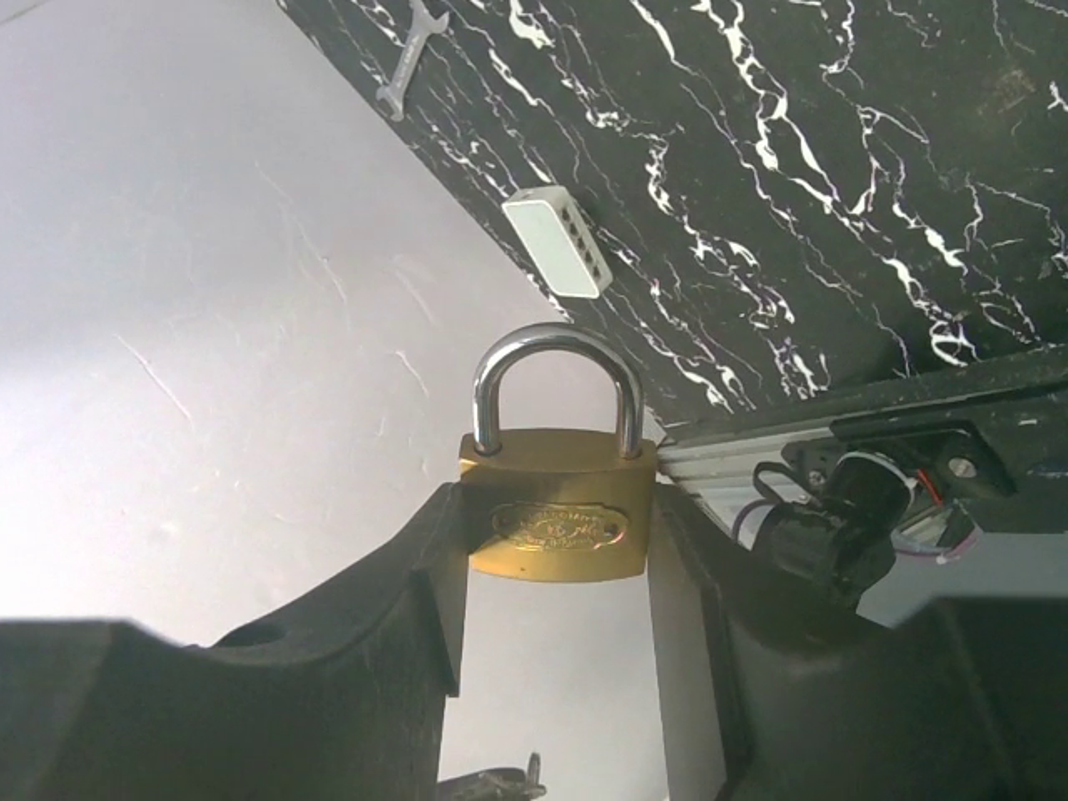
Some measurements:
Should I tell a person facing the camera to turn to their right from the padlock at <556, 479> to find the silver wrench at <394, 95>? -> yes
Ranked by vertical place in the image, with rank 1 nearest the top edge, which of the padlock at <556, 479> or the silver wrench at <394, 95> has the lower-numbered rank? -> the silver wrench
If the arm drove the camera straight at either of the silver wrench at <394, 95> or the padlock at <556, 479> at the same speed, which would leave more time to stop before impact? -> the silver wrench
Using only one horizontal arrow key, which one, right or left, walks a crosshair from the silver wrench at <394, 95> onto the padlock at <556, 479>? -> right
